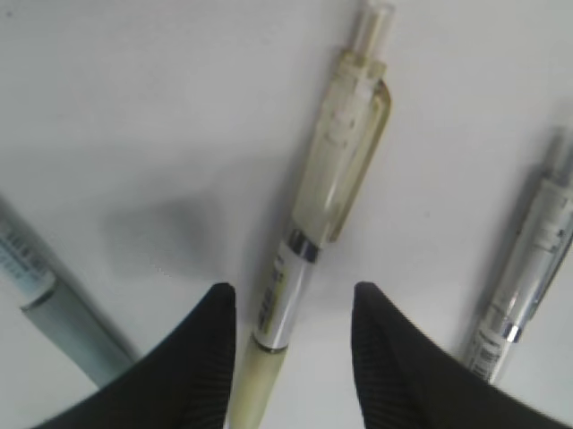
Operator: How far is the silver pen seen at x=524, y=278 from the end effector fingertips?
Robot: 2.5 inches
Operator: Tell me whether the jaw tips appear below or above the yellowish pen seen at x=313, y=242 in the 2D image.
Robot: below
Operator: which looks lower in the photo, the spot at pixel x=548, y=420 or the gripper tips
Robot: the spot at pixel x=548, y=420
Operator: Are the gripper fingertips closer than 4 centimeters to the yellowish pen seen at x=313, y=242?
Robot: yes
